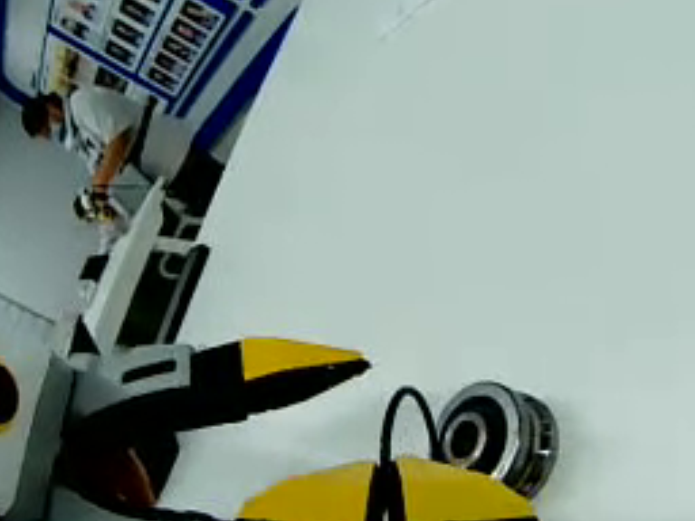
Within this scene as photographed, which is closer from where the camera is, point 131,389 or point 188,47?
point 131,389

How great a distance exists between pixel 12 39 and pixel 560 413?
441.1 centimetres

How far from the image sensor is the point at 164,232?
224.6 cm

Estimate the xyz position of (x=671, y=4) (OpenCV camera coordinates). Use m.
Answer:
(0.136, -0.105, 0.196)

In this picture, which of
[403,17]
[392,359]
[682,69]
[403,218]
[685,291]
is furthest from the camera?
[403,17]

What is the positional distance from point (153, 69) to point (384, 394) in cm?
364.1

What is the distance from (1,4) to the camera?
311.7 cm

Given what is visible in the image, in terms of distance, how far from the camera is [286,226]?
499mm

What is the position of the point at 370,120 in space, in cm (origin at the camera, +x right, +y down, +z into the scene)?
(1.8, -10.9, 43.9)

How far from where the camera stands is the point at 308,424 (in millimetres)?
314

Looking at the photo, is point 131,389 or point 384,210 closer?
point 131,389

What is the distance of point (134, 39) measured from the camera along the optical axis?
3.21 m

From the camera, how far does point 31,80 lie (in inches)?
151.13

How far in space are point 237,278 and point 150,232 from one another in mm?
1736

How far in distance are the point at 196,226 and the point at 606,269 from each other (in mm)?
2270

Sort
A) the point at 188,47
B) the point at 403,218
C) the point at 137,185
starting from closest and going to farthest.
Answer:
1. the point at 403,218
2. the point at 137,185
3. the point at 188,47

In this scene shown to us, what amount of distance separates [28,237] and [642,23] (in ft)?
15.51

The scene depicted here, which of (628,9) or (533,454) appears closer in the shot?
(533,454)

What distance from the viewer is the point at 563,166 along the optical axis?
0.22 m

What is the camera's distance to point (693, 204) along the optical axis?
158 millimetres

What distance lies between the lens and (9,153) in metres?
4.12

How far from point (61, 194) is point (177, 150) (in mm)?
2419

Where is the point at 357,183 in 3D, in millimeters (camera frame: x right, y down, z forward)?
(7, -55, 406)
